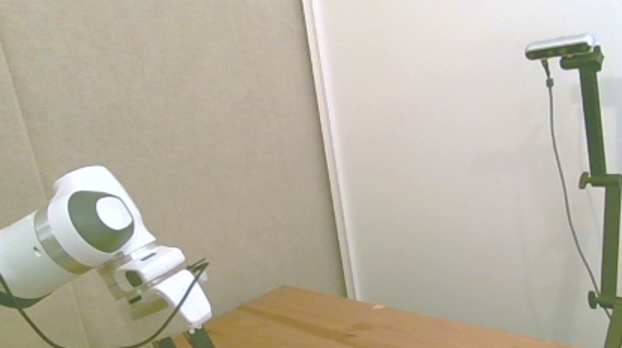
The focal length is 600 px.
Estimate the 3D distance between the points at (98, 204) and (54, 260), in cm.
7.9
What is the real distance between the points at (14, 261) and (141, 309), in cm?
19.0
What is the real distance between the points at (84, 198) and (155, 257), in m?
0.12
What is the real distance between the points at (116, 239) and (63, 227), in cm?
5.9
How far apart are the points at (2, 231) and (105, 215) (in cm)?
12.3
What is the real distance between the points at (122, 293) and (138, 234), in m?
0.08
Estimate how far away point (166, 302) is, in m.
0.78
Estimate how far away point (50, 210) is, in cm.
68.9
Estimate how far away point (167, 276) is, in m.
0.76
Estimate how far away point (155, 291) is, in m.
0.76
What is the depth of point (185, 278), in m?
0.77
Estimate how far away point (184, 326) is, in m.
0.77
